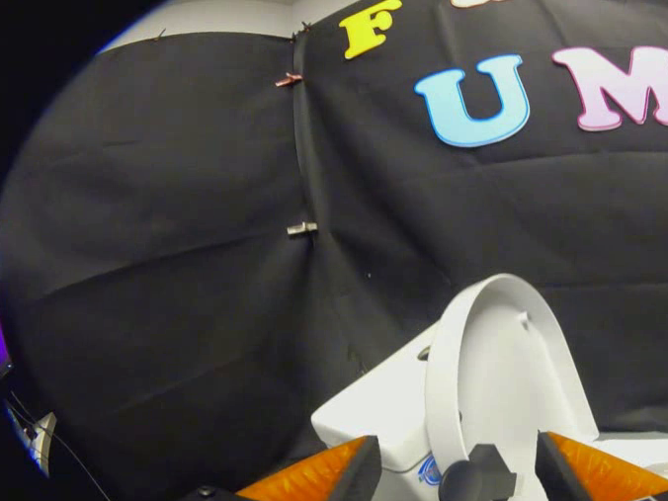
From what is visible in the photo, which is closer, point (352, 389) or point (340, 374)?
point (352, 389)

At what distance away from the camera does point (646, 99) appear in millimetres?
447

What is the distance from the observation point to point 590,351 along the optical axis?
0.650 meters

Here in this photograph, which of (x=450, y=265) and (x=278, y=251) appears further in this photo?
(x=278, y=251)

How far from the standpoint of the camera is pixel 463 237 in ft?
2.878

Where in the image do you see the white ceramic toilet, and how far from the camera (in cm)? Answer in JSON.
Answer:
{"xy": [400, 409], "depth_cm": 24.3}

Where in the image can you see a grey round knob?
(466,483)

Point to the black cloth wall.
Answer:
(165, 260)

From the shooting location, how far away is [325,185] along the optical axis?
126.0 centimetres

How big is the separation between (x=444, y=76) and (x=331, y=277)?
0.921 m

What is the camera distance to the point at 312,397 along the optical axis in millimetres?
1191

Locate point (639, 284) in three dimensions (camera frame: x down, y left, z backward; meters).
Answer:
(0.064, -0.734, -0.529)

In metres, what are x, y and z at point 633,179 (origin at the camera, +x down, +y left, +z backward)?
(-0.245, -0.671, -0.514)

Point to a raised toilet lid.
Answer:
[500, 369]

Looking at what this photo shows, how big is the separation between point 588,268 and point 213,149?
4.304ft

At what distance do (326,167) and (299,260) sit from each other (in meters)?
0.415

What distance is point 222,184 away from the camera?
44.65 inches

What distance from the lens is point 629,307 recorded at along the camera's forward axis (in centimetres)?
55.3

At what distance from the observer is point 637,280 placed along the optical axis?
1.748 feet

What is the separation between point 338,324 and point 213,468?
2.831ft

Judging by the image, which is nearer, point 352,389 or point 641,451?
point 352,389
